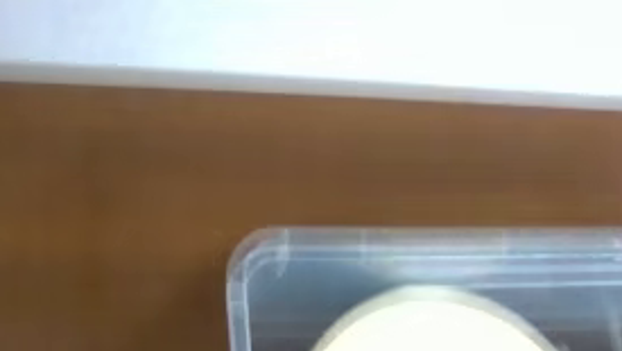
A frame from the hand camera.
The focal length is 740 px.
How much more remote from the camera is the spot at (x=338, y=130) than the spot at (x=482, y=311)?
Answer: 11.8 cm.
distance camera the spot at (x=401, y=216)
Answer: 57.0 cm.
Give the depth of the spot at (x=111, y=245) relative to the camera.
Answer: 51.4 cm.
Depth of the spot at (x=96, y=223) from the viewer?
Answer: 51.9 cm.
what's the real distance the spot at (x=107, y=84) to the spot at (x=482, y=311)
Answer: 32.4 cm.
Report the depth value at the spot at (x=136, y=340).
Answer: 48.9 cm.
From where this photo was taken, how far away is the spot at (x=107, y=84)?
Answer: 57.0 cm.
